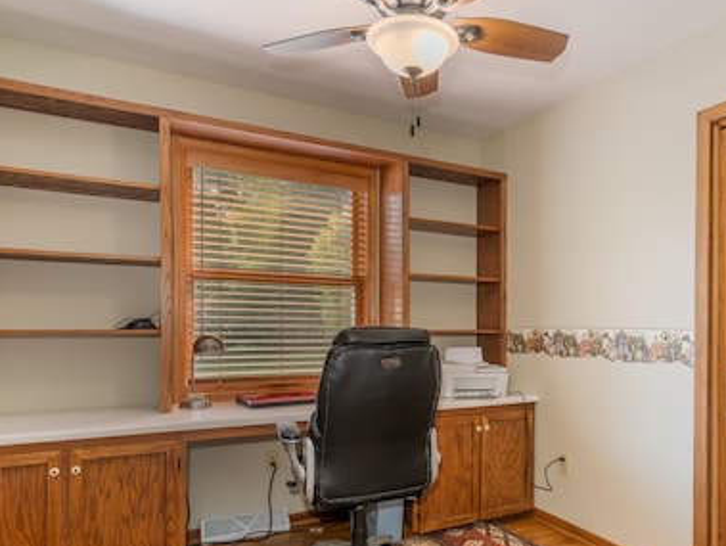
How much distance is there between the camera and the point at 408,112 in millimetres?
3478

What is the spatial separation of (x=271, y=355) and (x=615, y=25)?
7.83 ft

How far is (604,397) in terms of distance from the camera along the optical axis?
2.68 m

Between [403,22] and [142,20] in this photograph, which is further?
[142,20]

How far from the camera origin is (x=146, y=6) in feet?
8.32

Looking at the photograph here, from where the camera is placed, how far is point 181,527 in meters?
2.37

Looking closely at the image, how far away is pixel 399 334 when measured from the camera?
6.96 ft

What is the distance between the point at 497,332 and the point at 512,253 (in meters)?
0.52

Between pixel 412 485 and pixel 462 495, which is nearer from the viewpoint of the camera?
pixel 412 485

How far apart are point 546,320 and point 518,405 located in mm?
531

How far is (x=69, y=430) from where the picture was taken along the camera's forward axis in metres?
2.25

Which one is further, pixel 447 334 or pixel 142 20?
pixel 447 334

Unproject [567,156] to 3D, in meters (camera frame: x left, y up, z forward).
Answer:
(-1.17, 0.65, 3.09)

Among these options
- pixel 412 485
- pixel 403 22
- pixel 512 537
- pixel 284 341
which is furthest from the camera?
pixel 284 341

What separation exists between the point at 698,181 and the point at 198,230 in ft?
8.13

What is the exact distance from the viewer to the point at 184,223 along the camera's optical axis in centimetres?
312

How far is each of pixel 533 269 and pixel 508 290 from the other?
10.9 inches

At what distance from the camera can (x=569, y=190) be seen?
3059 millimetres

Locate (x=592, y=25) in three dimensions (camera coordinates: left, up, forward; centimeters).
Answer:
(-99, 104, 239)

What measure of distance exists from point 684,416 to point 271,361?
7.24 feet

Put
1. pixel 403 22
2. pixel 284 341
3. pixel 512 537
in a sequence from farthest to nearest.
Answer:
1. pixel 284 341
2. pixel 512 537
3. pixel 403 22

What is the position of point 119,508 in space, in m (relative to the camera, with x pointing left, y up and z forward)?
(0.97, -0.97, 2.29)

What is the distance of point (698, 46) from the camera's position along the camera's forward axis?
7.75 feet
